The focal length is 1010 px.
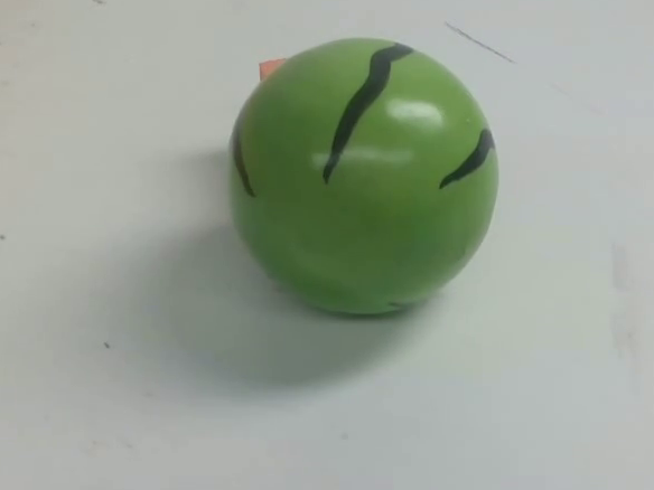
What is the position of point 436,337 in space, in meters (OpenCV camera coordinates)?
(0.031, 0.026, 0.282)

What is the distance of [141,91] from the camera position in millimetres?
381

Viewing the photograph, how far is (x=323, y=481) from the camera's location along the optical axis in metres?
0.248

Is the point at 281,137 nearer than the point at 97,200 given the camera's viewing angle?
Yes

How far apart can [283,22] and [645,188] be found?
6.49 inches

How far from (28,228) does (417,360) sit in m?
0.132

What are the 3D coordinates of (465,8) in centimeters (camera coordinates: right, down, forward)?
(5.7, -9.8, 42.1)

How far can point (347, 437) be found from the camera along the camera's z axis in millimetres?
257

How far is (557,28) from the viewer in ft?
1.333

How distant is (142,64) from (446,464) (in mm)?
215

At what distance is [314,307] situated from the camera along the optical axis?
0.292 meters

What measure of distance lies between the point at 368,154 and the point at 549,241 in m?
0.093

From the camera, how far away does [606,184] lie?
1.085ft

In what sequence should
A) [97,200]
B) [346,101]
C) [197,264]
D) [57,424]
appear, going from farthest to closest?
[97,200] → [197,264] → [57,424] → [346,101]

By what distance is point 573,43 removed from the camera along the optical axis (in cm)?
39.8

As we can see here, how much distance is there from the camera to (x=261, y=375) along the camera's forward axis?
27.4cm

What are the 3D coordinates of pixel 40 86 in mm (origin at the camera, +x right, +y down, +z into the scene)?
(-104, -58, 386)

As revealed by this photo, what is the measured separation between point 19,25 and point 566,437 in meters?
0.280

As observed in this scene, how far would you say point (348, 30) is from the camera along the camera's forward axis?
0.408 m

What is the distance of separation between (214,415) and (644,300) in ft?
0.418

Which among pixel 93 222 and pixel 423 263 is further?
pixel 93 222

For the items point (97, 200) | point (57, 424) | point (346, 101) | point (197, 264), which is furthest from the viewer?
point (97, 200)

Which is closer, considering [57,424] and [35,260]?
[57,424]
